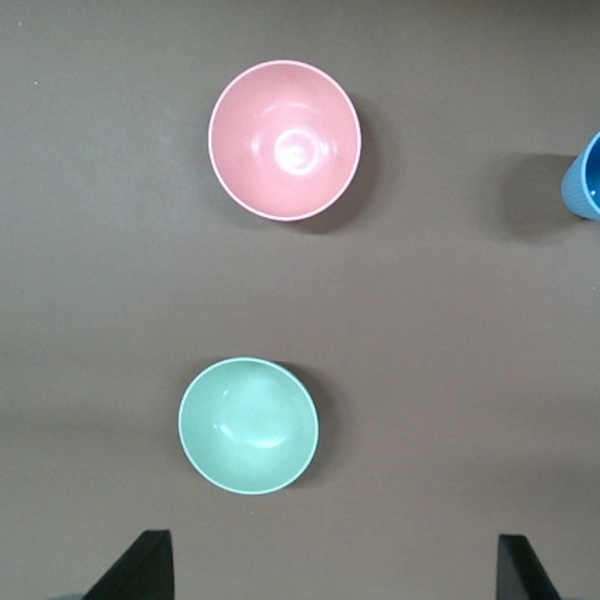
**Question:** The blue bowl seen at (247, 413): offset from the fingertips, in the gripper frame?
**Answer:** 120 mm left, 60 mm down and 411 mm forward.

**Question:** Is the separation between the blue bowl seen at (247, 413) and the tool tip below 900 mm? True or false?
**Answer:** True.

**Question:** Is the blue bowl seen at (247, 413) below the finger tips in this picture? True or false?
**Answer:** False.

